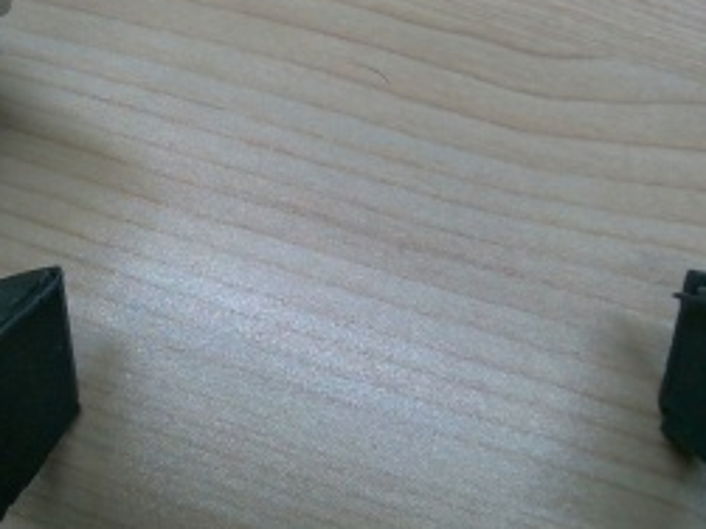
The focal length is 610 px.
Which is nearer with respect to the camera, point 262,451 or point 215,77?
point 262,451

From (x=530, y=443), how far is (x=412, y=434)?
0.72 inches

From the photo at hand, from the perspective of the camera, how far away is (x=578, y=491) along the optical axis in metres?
0.095

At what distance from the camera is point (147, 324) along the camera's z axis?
0.100 metres

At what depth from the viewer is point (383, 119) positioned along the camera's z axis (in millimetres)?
117

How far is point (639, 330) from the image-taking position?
105mm

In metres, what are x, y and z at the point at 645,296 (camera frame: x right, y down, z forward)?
(0.049, 0.005, 0.107)

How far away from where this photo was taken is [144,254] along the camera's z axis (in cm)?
10.4

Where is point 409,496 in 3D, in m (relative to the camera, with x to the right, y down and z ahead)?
(0.008, 0.035, 0.093)

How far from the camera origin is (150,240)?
4.14 inches

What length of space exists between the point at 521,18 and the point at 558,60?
0.012 m

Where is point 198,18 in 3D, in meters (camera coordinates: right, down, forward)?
(-0.032, -0.051, 0.124)

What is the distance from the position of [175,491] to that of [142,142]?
63mm

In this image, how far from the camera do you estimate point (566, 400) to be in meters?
0.100

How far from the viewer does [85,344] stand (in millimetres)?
98

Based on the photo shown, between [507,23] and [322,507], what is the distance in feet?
0.328

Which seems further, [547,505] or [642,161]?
[642,161]

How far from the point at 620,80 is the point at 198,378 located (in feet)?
0.323

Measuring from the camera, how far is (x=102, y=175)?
109mm

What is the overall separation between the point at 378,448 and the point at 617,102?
8.1 centimetres
